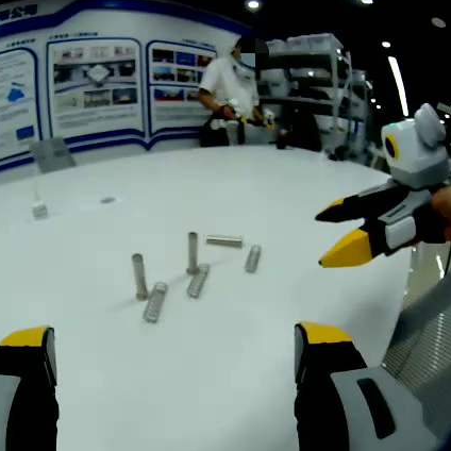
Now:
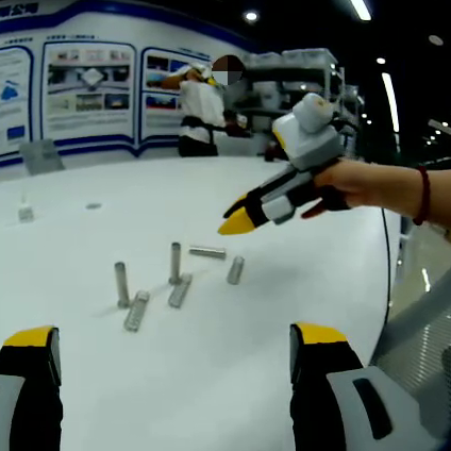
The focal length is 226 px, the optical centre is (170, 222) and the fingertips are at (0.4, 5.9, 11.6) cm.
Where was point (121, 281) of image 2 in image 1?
[139, 272]
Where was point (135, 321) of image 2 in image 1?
[154, 312]
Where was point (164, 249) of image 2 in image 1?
[181, 239]
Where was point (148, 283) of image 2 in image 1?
[166, 274]
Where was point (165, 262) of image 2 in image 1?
[182, 252]
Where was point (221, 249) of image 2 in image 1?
[238, 237]
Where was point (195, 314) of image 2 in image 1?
[212, 304]
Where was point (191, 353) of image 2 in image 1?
[210, 344]
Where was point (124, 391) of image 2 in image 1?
[143, 384]
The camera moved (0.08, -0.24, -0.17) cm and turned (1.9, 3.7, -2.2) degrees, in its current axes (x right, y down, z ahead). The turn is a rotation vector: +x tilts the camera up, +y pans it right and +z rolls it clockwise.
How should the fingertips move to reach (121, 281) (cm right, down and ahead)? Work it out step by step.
Same point in image 1: (139, 272)
Lens distortion: small
Corrected for the turn = (139, 272) rotated by (-1.9, -3.7, 2.2) degrees = (122, 279)
Shift in y = 279 - 281 = -2 px, too small to triangulate
Depth ≈ 23.2 cm
Right of the camera ≈ -5.2 cm
Down from the camera ≈ 6.3 cm
From the fingertips = (right, down, depth) - fingertips = (-5.2, 6.3, 23.2) - (0.4, 5.9, 11.6) = (-5.6, 0.4, 11.6) cm
Between the fingers? no
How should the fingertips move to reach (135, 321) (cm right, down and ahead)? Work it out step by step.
Same point in image 1: (154, 312)
Lens distortion: small
Corrected for the turn = (154, 312) rotated by (-1.9, -3.7, 2.2) degrees = (135, 321)
Shift in x = 135 - 135 = 0 px, too small to triangulate
Depth ≈ 22.6 cm
Right of the camera ≈ -3.8 cm
Down from the camera ≈ 10.7 cm
From the fingertips = (right, down, depth) - fingertips = (-3.8, 10.7, 22.6) - (0.4, 5.9, 11.6) = (-4.2, 4.8, 11.0) cm
Between the fingers? no
